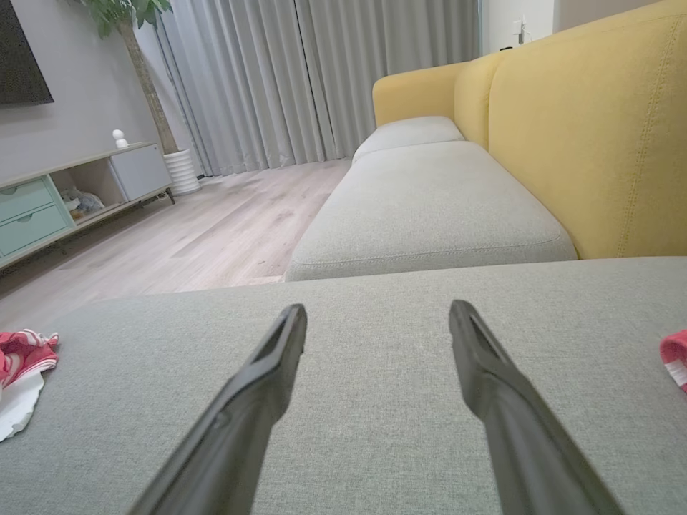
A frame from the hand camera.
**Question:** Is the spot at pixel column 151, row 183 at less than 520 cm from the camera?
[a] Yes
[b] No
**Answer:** a

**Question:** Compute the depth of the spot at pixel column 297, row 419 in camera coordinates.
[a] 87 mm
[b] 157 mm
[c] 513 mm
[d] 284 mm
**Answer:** d

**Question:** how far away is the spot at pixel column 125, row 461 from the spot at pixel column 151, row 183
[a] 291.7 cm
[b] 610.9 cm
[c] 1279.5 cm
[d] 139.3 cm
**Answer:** a

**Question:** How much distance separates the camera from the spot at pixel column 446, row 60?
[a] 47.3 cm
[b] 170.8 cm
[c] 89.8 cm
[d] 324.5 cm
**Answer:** d

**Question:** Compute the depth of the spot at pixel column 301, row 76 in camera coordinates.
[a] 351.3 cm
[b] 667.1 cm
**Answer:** a

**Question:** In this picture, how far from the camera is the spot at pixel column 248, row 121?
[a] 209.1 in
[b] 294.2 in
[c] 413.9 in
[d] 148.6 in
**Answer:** d

